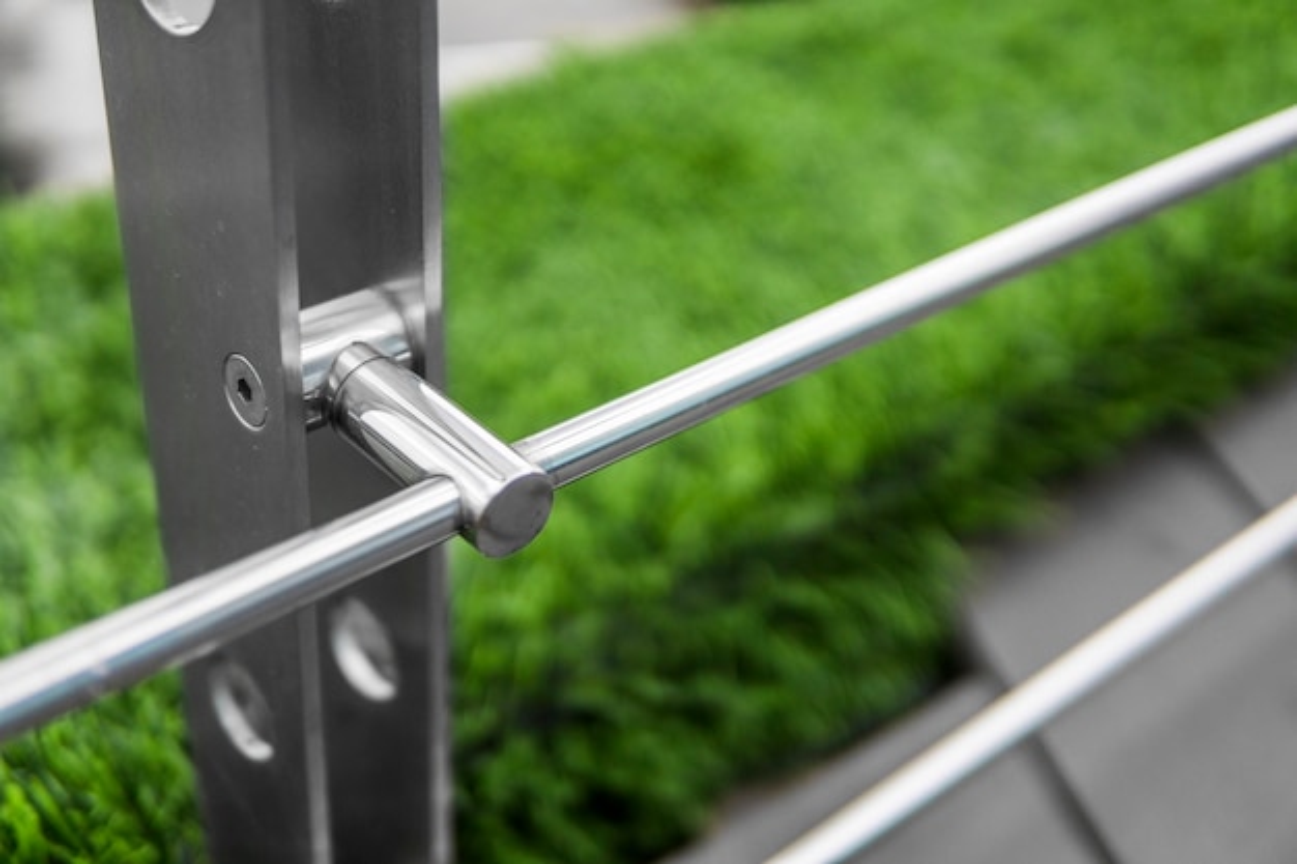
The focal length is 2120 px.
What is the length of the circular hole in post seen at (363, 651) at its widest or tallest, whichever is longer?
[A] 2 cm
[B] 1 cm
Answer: [A]
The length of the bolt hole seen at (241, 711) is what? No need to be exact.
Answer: 2 cm
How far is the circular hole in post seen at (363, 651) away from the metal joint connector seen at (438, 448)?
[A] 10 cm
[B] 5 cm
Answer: [A]
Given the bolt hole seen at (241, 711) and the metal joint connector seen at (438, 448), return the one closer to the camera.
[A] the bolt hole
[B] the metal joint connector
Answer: [B]
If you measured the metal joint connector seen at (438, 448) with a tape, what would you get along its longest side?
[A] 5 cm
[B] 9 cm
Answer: [A]
